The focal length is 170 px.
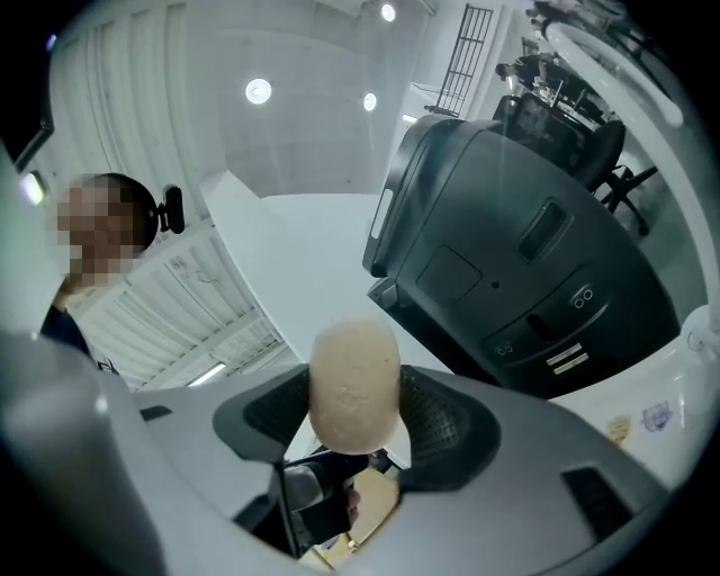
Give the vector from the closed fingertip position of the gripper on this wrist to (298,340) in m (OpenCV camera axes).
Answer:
(-0.134, 0.071, 0.257)

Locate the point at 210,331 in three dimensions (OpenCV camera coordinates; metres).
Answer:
(-2.265, 0.690, 2.033)

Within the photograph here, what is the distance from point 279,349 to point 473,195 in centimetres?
424.5

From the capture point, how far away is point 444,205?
1.058ft

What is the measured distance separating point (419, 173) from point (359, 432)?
423 mm

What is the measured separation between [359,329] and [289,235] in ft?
1.865

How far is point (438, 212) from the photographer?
13.34 inches

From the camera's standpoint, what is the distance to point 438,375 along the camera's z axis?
7.4 cm

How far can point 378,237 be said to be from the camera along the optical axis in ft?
1.369

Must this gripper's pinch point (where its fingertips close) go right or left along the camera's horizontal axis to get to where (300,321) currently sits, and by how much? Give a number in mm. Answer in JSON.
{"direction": "left", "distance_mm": 136}

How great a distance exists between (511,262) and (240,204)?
999mm

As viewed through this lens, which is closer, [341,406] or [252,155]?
[341,406]

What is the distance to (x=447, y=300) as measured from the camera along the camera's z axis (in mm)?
429

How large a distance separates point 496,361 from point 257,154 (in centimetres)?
393.4

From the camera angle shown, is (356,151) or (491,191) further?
(356,151)

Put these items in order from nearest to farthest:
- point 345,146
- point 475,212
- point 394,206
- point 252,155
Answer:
point 475,212 → point 394,206 → point 252,155 → point 345,146

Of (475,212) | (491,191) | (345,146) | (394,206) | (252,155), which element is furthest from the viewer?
(345,146)

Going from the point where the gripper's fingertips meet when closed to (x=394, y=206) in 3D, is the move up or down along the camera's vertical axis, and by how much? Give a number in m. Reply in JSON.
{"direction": "up", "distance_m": 0.228}

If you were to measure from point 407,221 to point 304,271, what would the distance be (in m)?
0.315

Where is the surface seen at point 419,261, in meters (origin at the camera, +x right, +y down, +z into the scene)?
(0.155, -0.064, 0.433)

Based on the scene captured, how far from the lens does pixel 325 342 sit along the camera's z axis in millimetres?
96

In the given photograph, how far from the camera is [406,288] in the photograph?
1.729 ft

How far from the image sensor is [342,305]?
440mm

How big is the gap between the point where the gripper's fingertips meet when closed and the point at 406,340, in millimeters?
343

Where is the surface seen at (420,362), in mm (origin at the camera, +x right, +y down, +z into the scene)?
(146, 188, 381)

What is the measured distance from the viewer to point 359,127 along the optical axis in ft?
10.425
